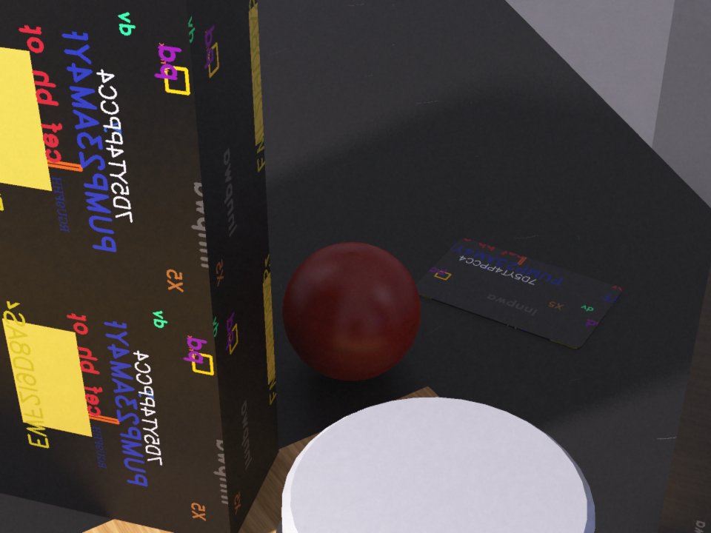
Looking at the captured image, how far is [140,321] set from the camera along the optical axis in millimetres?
406

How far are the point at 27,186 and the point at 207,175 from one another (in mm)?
60

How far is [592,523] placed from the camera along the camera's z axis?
0.278 meters

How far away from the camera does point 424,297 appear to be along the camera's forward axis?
0.584 metres

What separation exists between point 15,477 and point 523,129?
37.2 centimetres

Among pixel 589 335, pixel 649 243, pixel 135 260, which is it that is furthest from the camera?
pixel 649 243

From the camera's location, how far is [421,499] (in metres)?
0.282

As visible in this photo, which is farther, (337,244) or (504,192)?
(504,192)

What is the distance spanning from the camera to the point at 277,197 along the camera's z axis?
25.90 inches

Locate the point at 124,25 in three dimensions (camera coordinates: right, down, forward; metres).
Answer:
(-0.064, -0.067, 0.345)

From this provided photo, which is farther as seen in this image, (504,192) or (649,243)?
(504,192)

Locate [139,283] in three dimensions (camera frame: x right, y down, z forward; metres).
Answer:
(-0.069, 0.005, 0.396)

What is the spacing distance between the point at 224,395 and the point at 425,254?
21.5 centimetres

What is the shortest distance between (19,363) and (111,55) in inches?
5.26

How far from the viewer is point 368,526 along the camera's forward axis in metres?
0.275

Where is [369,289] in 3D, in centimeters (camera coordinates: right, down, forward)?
(0.6, 0.9, 50.0)

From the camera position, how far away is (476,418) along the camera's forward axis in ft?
0.998

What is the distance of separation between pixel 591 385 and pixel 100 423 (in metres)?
0.212

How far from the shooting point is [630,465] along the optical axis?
1.612ft

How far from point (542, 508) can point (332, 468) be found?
0.161ft

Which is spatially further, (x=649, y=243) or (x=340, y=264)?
(x=649, y=243)

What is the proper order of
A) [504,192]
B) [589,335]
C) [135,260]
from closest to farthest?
[135,260]
[589,335]
[504,192]

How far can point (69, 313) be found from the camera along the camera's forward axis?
41.3 centimetres
